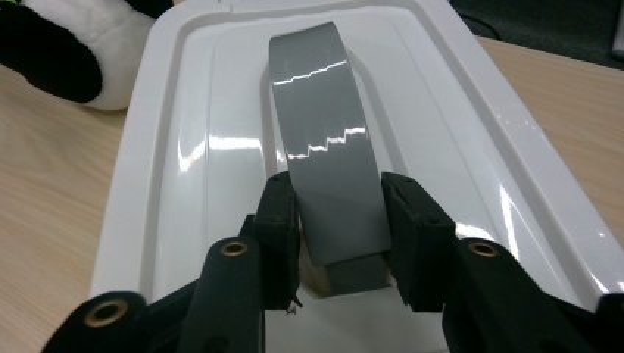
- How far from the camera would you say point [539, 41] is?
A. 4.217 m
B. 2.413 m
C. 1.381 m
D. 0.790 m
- C. 1.381 m
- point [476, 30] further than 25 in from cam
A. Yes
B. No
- A. Yes
